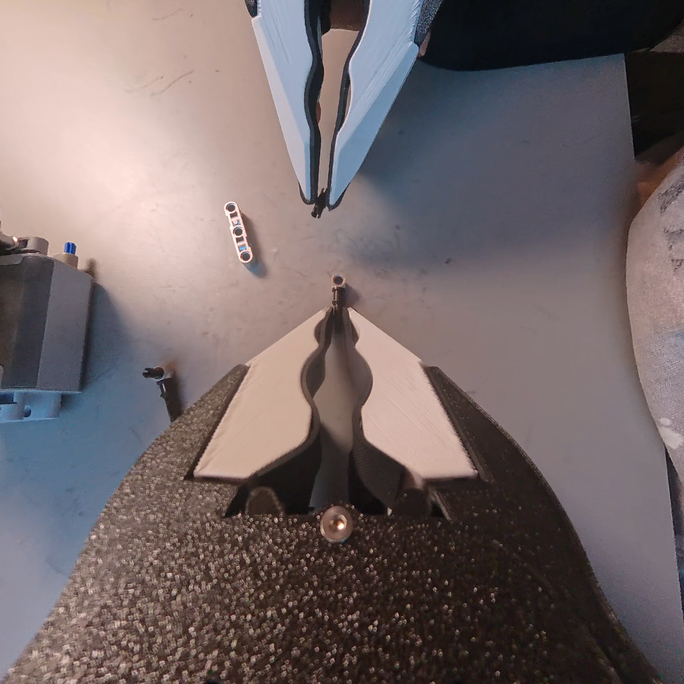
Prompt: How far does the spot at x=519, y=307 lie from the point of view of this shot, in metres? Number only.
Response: 0.153

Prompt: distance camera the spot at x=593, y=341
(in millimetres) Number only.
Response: 147

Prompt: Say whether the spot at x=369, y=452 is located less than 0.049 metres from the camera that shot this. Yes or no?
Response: no

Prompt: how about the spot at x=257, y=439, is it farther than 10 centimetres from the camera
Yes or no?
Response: no

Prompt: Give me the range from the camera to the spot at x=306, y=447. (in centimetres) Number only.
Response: 7.0

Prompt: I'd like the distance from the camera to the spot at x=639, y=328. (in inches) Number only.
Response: 5.3

